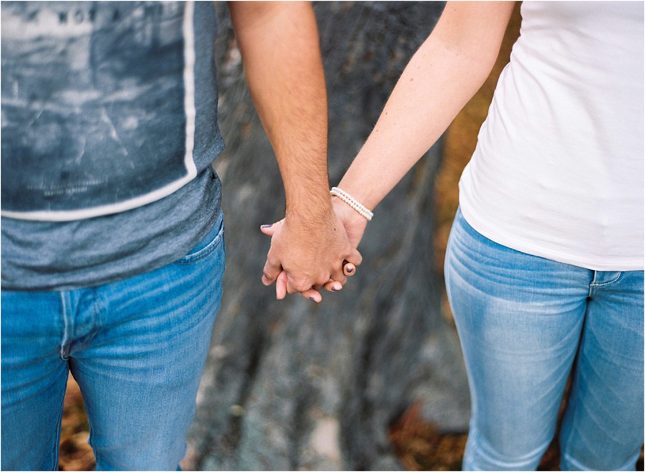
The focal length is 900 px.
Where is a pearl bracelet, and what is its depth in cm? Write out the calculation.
Location: (351, 202)
Edges: (331, 187), (371, 217)
Span in pixels = sqrt((371 - 331)^2 + (217 - 187)^2) = 50 px
Real span: about 5.8 cm
Distance = focal length * real span / span in pixels = 900 * 5.8 / 50 = 104.4 cm
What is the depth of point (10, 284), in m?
0.86
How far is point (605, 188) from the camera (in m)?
0.91
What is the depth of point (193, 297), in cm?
94.5
